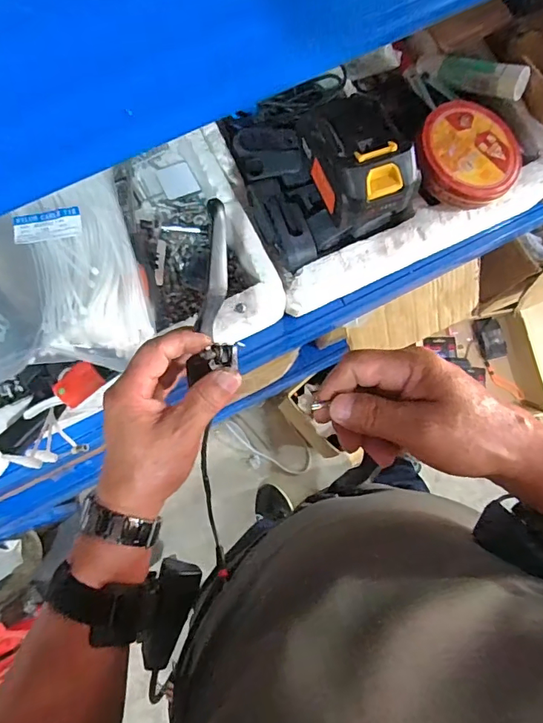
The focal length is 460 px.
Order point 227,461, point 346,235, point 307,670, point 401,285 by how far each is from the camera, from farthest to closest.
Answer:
point 227,461 → point 401,285 → point 346,235 → point 307,670

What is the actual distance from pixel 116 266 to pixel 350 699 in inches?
14.63

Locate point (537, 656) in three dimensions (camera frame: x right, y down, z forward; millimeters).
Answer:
(116, 128, 200)

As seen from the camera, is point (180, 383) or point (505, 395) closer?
point (180, 383)

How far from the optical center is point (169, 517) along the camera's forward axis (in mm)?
1268

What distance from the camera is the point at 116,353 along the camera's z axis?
391mm

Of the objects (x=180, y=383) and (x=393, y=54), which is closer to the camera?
(x=180, y=383)

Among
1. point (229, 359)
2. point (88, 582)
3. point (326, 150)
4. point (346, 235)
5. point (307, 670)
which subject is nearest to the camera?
point (307, 670)

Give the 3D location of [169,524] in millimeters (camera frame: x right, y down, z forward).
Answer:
(-280, 450, 1271)

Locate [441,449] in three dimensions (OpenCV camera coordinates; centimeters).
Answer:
(9.8, 5.1, 26.7)

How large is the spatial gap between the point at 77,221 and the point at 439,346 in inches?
45.78

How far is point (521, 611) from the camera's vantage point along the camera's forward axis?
241 millimetres

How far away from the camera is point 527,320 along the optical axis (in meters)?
1.37

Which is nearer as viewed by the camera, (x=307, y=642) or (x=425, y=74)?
(x=307, y=642)

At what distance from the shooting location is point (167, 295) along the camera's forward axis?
18.80 inches

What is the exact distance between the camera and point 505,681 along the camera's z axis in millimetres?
191

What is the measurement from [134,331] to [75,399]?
74 millimetres

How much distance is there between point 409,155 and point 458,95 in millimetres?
161

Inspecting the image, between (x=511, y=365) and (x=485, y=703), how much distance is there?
1.29 meters

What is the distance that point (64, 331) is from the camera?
378 millimetres

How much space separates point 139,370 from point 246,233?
0.19 m

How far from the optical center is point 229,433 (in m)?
1.29

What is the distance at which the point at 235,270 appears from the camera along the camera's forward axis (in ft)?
1.58
